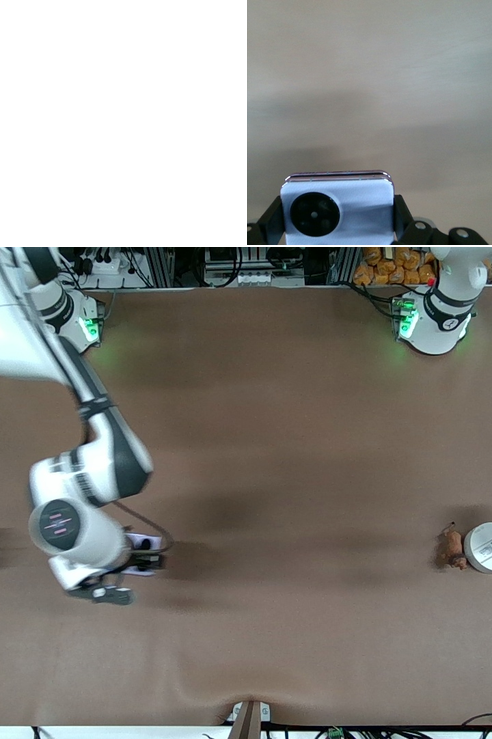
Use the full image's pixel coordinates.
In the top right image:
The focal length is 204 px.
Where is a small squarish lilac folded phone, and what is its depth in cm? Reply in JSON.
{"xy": [337, 213], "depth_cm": 13.0}
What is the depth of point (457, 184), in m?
0.275
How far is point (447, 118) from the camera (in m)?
0.258
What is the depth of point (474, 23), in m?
0.235
